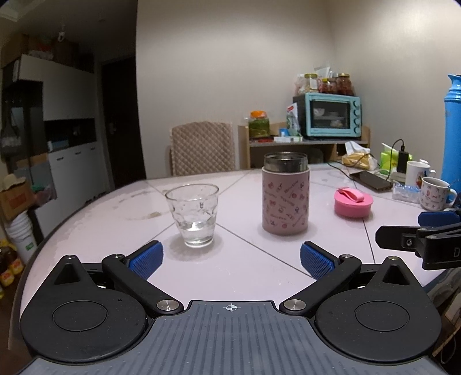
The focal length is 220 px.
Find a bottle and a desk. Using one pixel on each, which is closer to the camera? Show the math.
Bottle: at (285, 195), depth ≈ 33.6 cm
Desk: at (95, 213), depth ≈ 49.5 cm
Depths: 33.6 < 49.5
Closer to the camera: bottle
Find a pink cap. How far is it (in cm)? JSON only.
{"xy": [353, 203], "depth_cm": 37.6}
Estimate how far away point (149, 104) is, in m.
1.422
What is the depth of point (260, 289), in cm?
24.2
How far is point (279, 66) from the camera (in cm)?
141.2
